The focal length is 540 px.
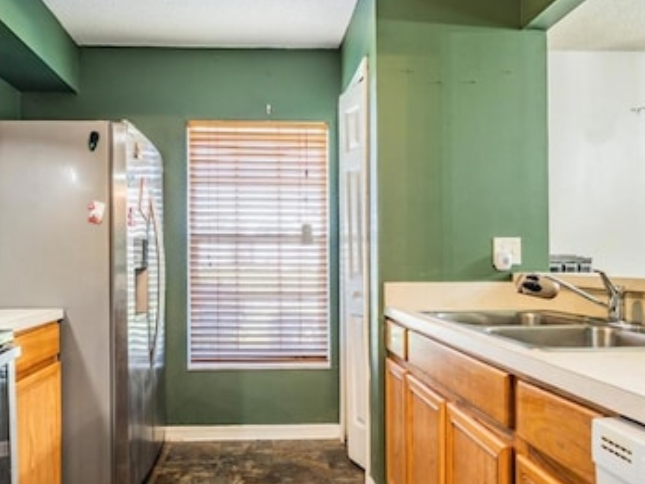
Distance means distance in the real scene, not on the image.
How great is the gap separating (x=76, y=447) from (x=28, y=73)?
2.01 m

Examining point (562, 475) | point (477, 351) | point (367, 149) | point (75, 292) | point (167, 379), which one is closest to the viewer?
point (562, 475)

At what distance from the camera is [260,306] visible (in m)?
3.33

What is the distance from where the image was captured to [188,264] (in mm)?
3259

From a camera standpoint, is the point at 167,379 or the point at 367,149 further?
the point at 167,379

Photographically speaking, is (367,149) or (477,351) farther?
(367,149)

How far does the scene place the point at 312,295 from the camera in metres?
3.36

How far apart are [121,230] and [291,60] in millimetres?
1739

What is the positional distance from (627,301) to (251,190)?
2.17m

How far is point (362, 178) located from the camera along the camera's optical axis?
2.66 m

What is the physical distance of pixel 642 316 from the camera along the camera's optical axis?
5.63ft

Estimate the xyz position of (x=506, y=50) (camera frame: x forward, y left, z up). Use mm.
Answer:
(2530, -814, 849)

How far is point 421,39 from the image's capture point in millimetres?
2474

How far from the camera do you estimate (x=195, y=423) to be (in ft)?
10.5

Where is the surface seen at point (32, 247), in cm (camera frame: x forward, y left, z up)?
(214, 121, -3)

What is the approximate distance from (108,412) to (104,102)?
6.45 ft

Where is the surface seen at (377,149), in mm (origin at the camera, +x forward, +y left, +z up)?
(2443, -233, 407)

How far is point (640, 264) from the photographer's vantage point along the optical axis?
3.27 metres

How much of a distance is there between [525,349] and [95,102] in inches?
116

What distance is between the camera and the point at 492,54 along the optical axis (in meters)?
2.52

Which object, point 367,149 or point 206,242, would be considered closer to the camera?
point 367,149

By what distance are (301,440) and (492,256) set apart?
1.64m

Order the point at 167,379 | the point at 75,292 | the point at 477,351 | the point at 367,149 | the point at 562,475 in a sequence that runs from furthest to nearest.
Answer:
1. the point at 167,379
2. the point at 367,149
3. the point at 75,292
4. the point at 477,351
5. the point at 562,475
